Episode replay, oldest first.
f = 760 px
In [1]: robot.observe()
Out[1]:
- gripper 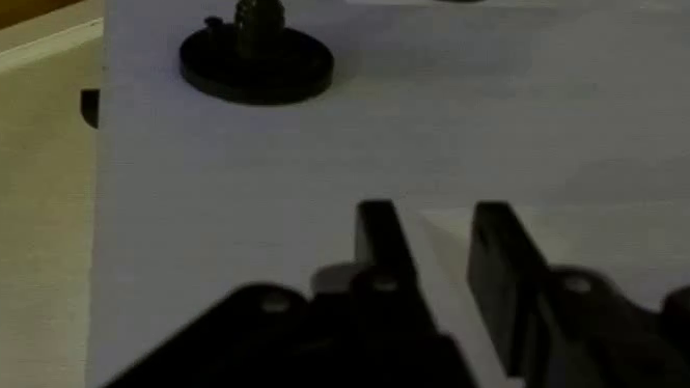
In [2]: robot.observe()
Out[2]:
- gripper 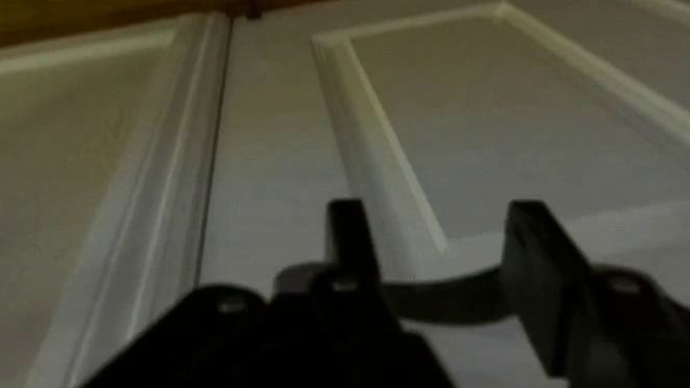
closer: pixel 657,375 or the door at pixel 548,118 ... pixel 657,375
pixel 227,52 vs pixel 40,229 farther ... pixel 227,52
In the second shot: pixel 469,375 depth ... 33.7 centimetres
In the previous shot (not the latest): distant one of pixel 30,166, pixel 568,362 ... pixel 30,166
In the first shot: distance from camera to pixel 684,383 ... 9.8 centimetres
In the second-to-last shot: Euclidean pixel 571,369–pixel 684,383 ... 1.8 centimetres
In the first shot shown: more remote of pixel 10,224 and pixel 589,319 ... pixel 10,224
